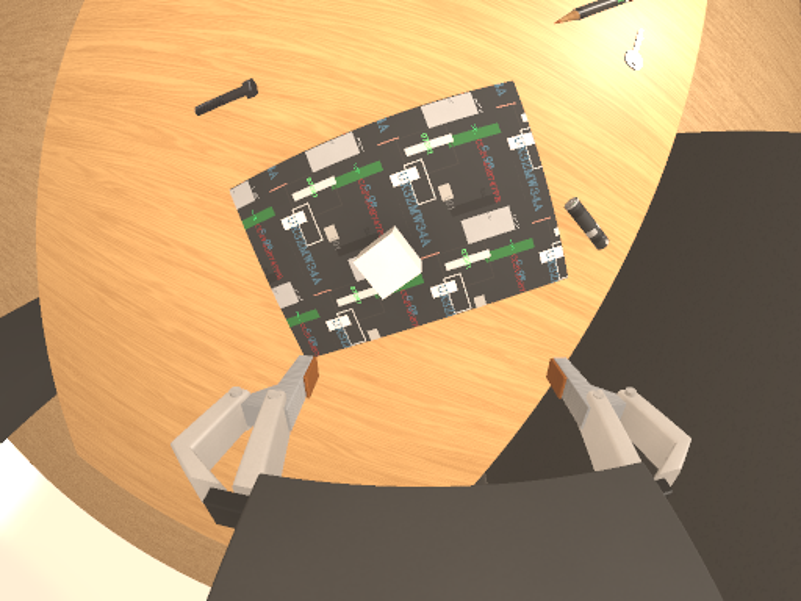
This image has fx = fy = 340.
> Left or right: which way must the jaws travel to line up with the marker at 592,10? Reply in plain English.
The marker at 592,10 lies to the gripper's right.
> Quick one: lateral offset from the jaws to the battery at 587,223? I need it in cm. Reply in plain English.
The lateral shift required before the jaws line up with the battery at 587,223 is 13.6 cm right.
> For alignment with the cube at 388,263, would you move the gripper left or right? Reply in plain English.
To grasp the cube at 388,263, the jaws have to slide left.
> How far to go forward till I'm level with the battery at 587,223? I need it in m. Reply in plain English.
Along the gripper's pointing direction, the battery at 587,223 lies ahead of the fingertips by 0.140 m.
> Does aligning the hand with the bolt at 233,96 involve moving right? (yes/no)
No.
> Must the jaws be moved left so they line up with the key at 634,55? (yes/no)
No.
